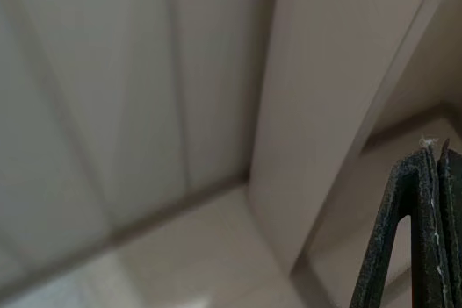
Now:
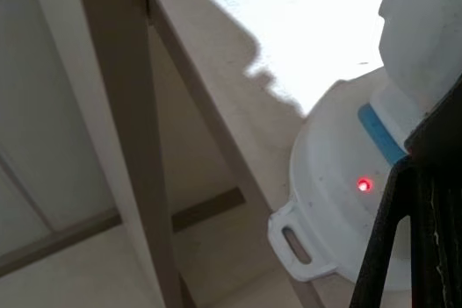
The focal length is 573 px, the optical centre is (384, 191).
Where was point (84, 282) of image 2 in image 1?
[213, 236]
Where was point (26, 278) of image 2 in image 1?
[167, 233]
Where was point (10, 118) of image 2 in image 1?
[198, 83]
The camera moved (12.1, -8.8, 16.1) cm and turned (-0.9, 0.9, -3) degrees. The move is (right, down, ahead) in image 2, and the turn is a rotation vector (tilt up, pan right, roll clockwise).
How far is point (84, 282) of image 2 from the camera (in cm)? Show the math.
In image 1: (213, 236)
Lens distortion: small
With the camera's turn undone = (213, 236) rotated by (0.9, -0.9, 3) degrees = (201, 218)
Shift in x = 201 - 84 = 117 px
Pixels from centre = 201 - 384 = -183 px
Depth = (focal length · move right - pixels from centre · move ahead) / shift = (573 · 12.1 - (-183) · 16.1) / 117 = (6933.3 - (-2946.3)) / 117 = 9879.6 / 117 = 84.4 cm
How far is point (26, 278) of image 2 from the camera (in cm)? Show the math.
In image 1: (167, 233)
Lens distortion: small
With the camera's turn undone = (167, 233) rotated by (0.9, -0.9, 3) degrees = (155, 212)
Shift in x = 155 - 26 = 129 px
Pixels from centre = 155 - 384 = -229 px
Depth = (focal length · move right - pixels from centre · move ahead) / shift = (573 · 12.1 - (-229) · 16.1) / 129 = (6933.3 - (-3686.9)) / 129 = 10620.2 / 129 = 82.3 cm
